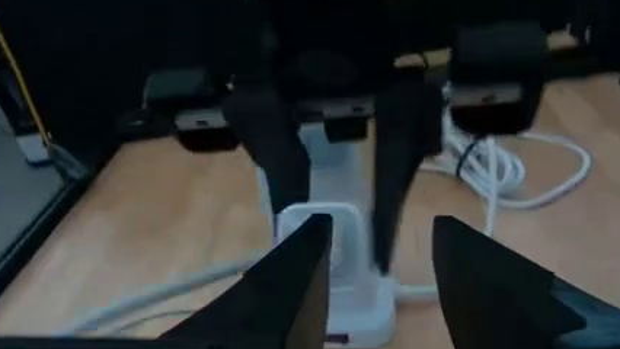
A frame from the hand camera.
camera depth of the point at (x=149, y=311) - 41.8 cm
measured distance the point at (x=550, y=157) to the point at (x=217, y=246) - 35.7 cm
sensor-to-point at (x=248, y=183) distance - 55.9 cm
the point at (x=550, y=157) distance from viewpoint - 48.5 cm
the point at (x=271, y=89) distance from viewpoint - 22.3 cm
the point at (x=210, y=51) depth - 123.4 cm
